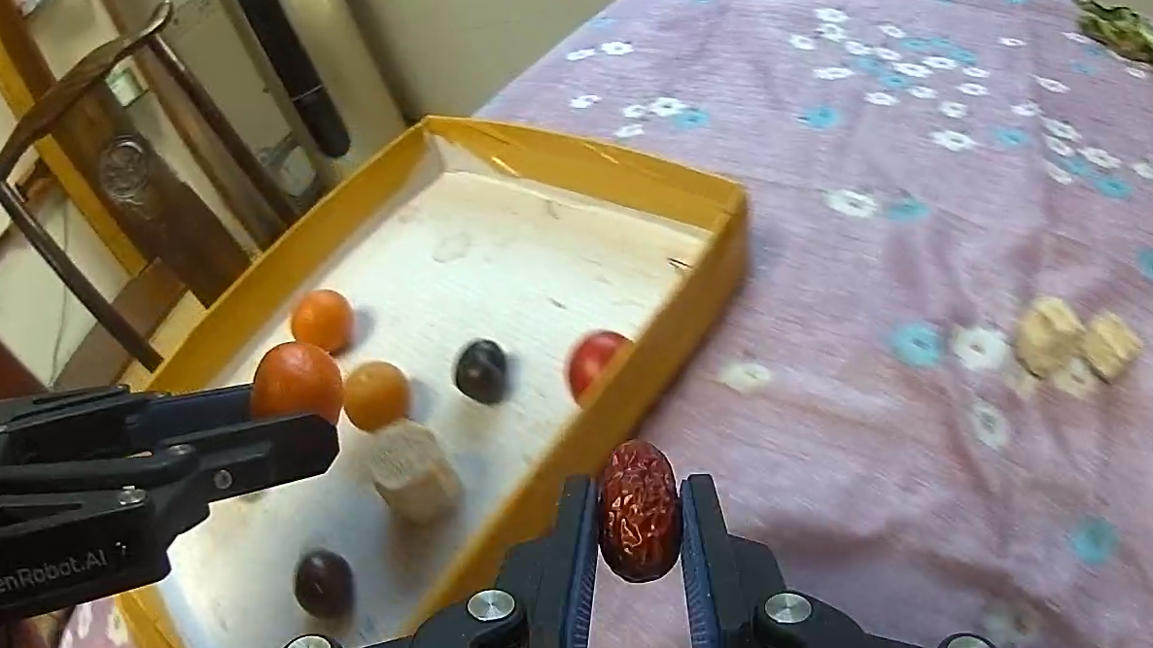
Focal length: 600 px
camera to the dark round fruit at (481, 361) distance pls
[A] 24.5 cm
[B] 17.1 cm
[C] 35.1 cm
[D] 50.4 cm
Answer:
A
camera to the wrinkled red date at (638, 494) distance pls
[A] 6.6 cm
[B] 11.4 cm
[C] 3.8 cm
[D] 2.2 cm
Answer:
B
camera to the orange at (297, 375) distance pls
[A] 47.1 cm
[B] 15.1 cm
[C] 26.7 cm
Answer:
B
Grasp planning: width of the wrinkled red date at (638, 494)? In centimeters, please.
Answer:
1.5 cm
